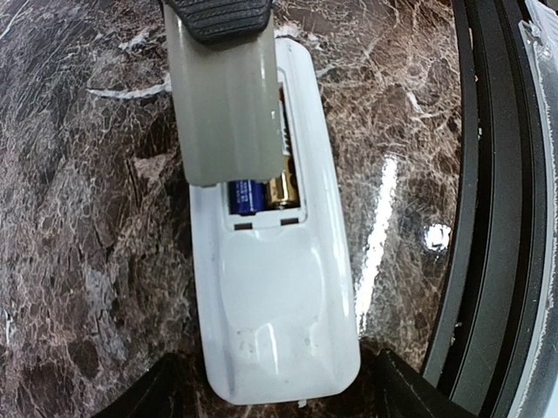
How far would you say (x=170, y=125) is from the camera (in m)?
0.12

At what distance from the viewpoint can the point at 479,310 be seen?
97mm

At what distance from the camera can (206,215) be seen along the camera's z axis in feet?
0.29

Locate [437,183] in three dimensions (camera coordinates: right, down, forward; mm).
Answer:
(68, -11, 110)

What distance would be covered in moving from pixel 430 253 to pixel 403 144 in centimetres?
4.5

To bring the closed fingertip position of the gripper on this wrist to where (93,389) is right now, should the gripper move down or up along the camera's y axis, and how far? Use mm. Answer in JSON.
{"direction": "down", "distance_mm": 20}

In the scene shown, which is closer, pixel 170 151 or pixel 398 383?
pixel 398 383

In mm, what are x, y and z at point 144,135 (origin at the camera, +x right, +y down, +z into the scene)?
(-54, -32, 117)

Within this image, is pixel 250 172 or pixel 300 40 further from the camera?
pixel 300 40

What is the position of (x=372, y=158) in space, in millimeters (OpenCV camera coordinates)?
(40, -21, 112)

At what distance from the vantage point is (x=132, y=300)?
0.10m

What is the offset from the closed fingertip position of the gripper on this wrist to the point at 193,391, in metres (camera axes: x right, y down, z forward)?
(-0.031, 0.013, 0.001)

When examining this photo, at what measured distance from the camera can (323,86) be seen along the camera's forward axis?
0.395 feet

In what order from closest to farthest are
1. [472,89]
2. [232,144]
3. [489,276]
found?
[232,144], [489,276], [472,89]

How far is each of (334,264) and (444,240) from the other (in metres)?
0.05

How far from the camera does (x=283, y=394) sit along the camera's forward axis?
0.253ft

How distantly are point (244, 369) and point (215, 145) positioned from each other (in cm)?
6.2

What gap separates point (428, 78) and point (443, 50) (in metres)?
0.03

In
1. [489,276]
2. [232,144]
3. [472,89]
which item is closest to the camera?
[232,144]

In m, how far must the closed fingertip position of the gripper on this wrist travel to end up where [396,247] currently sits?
0.06

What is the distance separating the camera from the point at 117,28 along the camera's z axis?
0.13 m

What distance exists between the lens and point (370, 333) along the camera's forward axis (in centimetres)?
9.7

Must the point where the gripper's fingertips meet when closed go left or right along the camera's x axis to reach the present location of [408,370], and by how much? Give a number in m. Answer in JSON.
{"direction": "right", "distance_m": 0.038}

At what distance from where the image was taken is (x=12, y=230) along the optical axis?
0.11m

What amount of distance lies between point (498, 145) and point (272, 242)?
0.12 m

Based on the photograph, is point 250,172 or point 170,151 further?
point 170,151

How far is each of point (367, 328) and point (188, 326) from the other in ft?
0.21
